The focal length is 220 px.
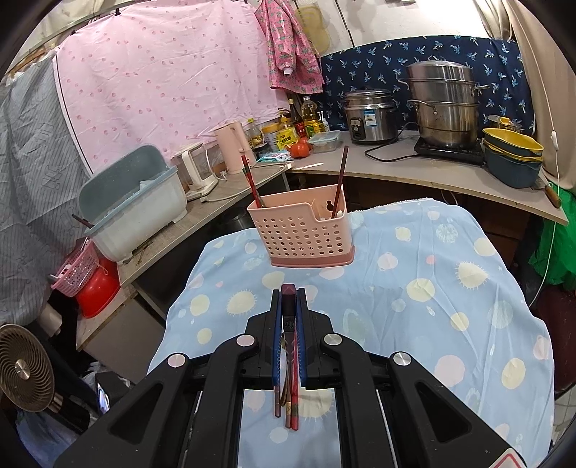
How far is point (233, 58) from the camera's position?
2.999 ft

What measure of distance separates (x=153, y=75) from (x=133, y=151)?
41.3cm

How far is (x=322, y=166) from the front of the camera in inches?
33.43

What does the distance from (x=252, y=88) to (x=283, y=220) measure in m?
1.11

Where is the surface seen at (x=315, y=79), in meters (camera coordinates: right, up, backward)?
(0.154, 0.977, -1.071)

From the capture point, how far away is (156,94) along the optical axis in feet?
2.31

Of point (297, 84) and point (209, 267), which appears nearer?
point (209, 267)

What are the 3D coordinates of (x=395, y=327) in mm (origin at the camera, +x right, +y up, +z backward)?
(160, -129, -296)

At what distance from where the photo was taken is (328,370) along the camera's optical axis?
0.219 feet

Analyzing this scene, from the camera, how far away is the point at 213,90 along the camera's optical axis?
0.91 meters

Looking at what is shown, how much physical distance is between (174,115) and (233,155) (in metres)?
0.36

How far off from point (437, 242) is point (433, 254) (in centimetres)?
3.8

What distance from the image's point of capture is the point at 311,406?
0.24m

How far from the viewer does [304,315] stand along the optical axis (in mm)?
97

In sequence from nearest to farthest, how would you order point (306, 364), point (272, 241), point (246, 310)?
1. point (306, 364)
2. point (246, 310)
3. point (272, 241)

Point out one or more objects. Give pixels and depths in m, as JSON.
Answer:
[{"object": "grey-blue bin", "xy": [133, 202], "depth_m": 0.587}, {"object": "red chopstick", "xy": [251, 182], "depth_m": 0.464}, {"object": "rice cooker", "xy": [371, 117], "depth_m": 0.822}, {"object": "dark chopstick", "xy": [340, 182], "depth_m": 0.392}, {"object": "counter", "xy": [414, 169], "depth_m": 0.631}, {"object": "tall steel steamer pot", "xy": [445, 104], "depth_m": 0.500}]

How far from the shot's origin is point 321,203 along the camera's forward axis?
1.436 feet

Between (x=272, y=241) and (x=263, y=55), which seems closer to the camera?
(x=272, y=241)
